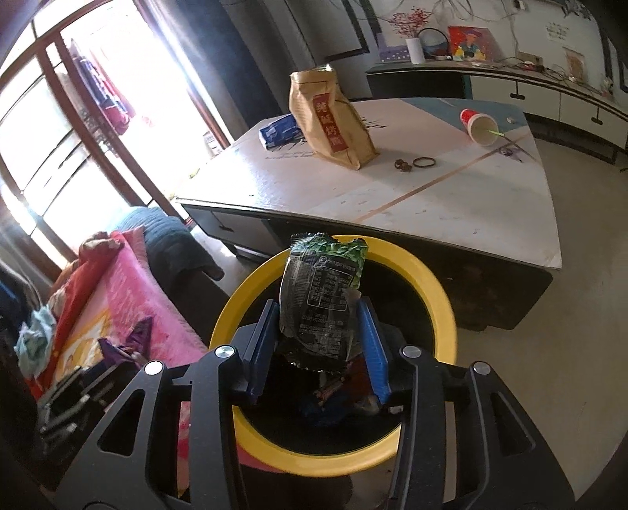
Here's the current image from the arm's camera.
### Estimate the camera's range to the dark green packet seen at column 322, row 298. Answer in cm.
around 11.9cm

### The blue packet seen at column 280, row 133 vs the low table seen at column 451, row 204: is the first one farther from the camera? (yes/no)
yes

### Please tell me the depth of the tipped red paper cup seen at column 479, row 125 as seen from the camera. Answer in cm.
around 40.5cm

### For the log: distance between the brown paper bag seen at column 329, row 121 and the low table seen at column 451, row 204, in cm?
around 29.8cm

